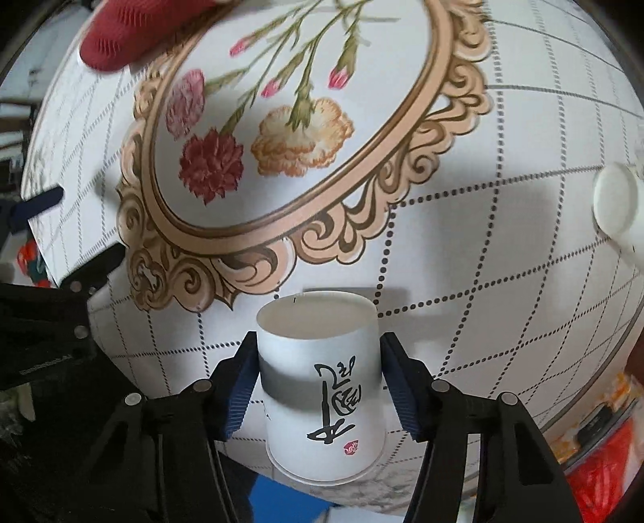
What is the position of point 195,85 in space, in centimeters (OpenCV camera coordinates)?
(-8.2, -12.2, 11.2)

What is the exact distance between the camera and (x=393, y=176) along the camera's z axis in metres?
0.120

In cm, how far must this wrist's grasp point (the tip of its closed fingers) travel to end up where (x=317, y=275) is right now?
3.6

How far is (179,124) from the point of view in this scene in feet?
0.393

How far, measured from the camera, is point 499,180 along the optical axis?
0.372ft

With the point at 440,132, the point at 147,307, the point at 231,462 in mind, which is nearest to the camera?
the point at 440,132

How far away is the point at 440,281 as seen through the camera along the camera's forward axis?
0.434ft

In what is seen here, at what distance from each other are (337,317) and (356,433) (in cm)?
5.3

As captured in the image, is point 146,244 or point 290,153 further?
point 146,244

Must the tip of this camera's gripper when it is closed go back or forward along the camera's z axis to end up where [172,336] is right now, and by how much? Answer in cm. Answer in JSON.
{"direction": "forward", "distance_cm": 3.0}

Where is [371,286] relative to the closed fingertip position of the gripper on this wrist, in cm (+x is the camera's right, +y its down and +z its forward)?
(2.7, -2.8, 0.7)

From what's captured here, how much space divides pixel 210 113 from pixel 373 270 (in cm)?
13.7

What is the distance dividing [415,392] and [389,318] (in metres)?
0.071

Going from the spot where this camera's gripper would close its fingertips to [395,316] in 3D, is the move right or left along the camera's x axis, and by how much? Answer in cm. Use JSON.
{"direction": "right", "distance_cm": 4.3}

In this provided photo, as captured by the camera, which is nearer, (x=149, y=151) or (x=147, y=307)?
(x=149, y=151)

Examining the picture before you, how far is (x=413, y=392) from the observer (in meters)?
0.072

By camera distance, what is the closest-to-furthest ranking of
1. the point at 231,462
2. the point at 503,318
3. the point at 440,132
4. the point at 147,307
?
the point at 440,132 → the point at 503,318 → the point at 147,307 → the point at 231,462

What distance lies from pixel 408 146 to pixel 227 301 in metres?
0.140

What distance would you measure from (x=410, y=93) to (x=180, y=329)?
8.42 inches

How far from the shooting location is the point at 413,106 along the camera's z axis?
0.354 ft

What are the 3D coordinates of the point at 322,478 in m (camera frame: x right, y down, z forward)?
(0.001, 0.099, 0.089)

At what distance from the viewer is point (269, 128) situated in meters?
0.119

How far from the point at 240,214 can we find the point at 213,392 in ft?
0.316

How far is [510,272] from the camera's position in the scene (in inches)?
4.94

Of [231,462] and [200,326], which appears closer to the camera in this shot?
[200,326]

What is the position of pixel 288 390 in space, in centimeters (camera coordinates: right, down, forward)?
(-1.3, 4.6, 8.8)

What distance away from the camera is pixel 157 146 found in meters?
0.124
